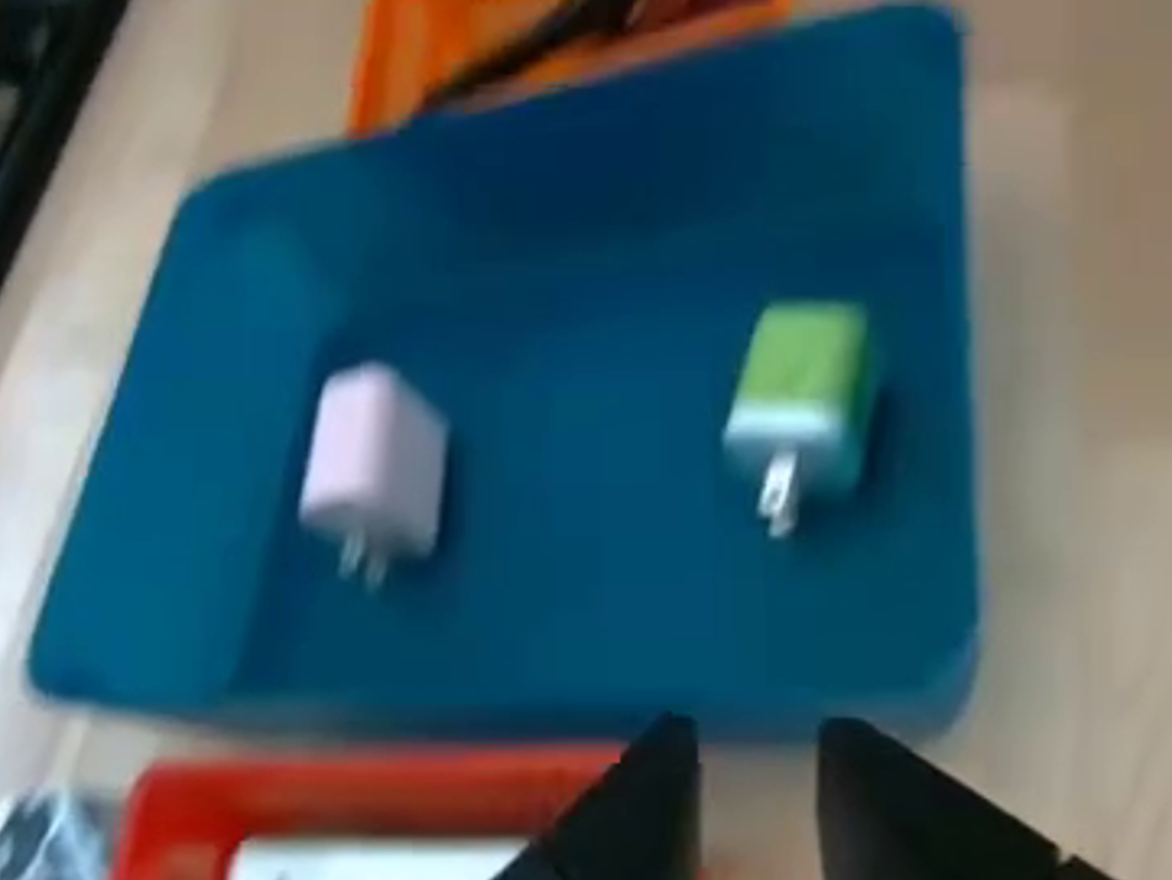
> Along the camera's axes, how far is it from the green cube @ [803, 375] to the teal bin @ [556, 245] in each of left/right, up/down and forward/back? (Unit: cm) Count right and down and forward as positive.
-6.9, -6.1, 8.5
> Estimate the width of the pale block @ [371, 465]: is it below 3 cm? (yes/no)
no
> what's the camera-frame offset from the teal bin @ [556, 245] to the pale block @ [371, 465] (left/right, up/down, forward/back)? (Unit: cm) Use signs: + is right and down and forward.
-5.0, 8.0, -5.0
